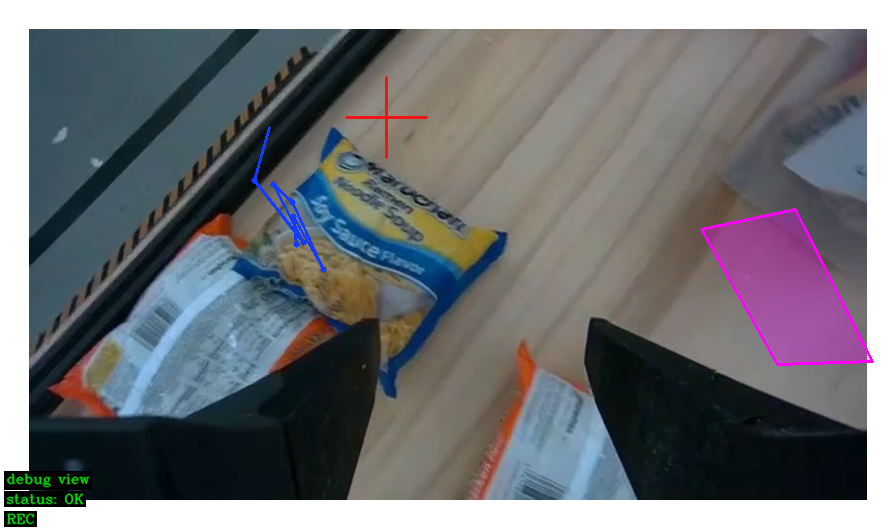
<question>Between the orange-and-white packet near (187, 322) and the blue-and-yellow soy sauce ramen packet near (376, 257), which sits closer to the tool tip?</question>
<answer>Given the orange-and-white packet near (187, 322) and the blue-and-yellow soy sauce ramen packet near (376, 257), the closer one to the gripper is the blue-and-yellow soy sauce ramen packet.</answer>
